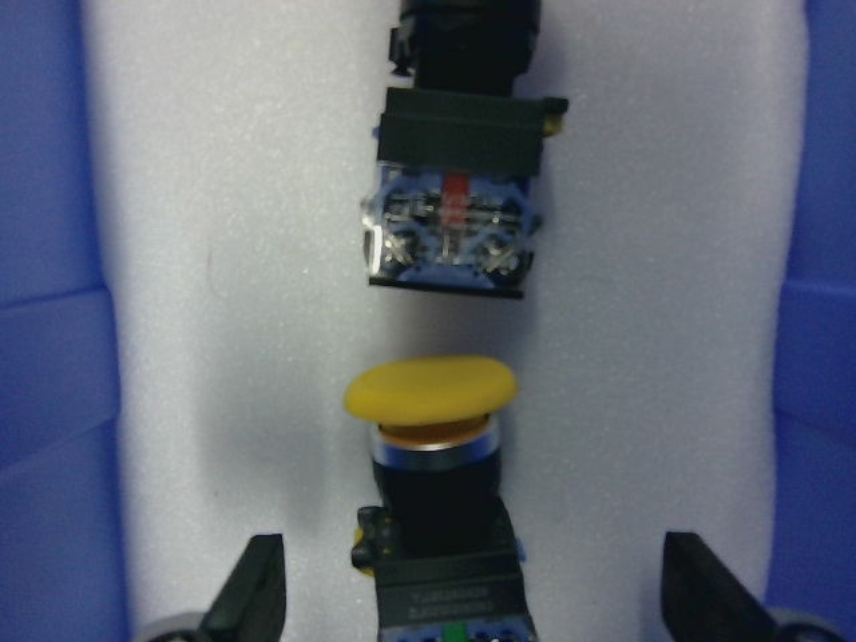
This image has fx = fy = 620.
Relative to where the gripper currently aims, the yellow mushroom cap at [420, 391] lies 0.6 inches to the left and 1.8 inches up.
